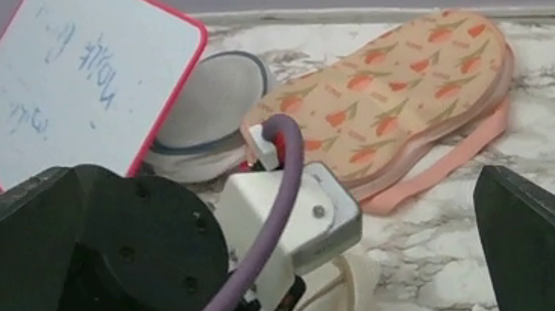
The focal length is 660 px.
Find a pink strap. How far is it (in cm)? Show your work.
Location: (493, 126)
Opposite edges: (372, 214), (507, 114)
Apparent size = √((507 - 372)² + (214 - 114)²) = 168 px
Real size ≈ 17.4 cm
Distance = focal length × real size / apparent size = 660 × 17.4 / 168 = 68.4 cm
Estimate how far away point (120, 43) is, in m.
0.771
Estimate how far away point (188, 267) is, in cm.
24.2
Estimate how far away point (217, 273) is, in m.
0.250
